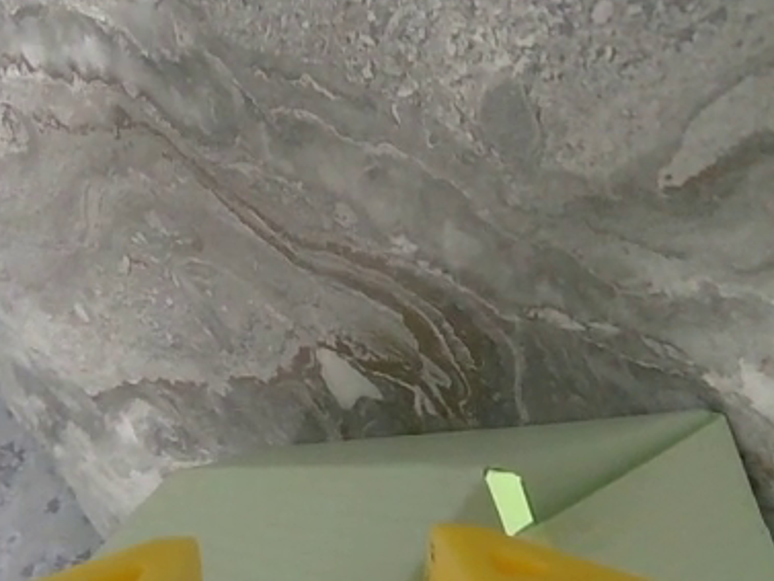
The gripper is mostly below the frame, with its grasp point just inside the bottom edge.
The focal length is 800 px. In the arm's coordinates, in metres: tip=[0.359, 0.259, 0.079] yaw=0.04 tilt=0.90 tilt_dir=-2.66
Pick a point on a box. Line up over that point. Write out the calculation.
Box: at (631, 481)
Spot straight below the gripper: (615, 302)
Gap right in the image ≈ 0.018 m
Gap up in the image ≈ -0.010 m
Image right, in the arm's axes = (cos(yaw), sin(yaw)) = (cos(0.04), sin(0.04)) = (0.999, 0.040)
Image up, in the arm's axes = (-sin(yaw), cos(yaw)) = (-0.040, 0.999)
Move = gap right × image right + gap up × image up = 0.018 × (0.999, 0.040) + (-0.010) × (-0.040, 0.999) = (0.018, -0.009) m
New position = tip + move = (0.359, 0.259) + (0.018, -0.009) = (0.377, 0.250) m
Length of the move = √(0.018² + (-0.009)²) = 0.02012 m
Lined up to begin with (within 0.02 m)? 0.02012 ≥ 0.02, so no
